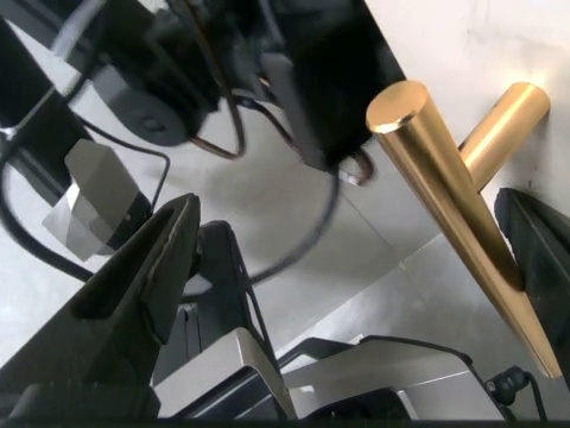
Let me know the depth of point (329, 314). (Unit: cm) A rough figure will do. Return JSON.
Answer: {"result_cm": 95}
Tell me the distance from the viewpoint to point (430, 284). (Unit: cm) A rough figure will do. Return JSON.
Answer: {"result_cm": 78}
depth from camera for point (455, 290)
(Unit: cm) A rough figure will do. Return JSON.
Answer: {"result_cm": 73}
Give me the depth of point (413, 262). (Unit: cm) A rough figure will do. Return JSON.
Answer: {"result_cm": 83}
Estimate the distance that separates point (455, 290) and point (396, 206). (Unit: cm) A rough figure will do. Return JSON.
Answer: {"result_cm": 20}
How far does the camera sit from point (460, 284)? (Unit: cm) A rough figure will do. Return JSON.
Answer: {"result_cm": 73}
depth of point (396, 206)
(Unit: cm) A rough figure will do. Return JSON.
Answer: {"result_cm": 76}
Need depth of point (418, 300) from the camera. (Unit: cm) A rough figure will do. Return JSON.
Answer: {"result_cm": 78}
